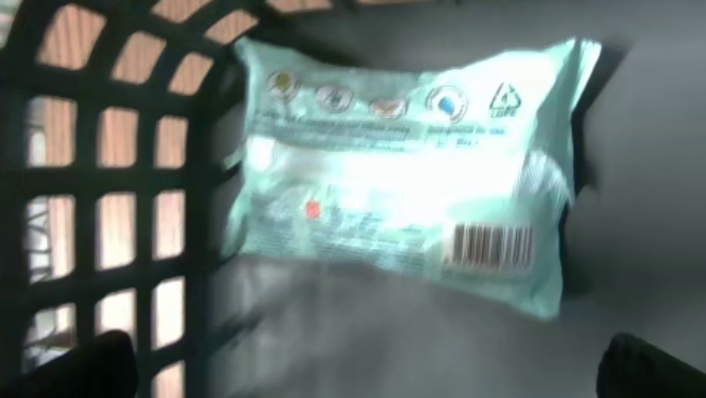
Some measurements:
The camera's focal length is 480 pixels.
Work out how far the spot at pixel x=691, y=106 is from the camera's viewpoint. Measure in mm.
140 millimeters.

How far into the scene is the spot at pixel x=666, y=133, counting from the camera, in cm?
14.3 centimeters.

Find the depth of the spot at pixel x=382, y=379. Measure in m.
0.184 meters.

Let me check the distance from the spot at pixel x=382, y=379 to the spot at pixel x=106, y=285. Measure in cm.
10.5 centimeters.

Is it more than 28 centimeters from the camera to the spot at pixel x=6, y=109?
No.

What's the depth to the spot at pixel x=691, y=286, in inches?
5.6 inches.

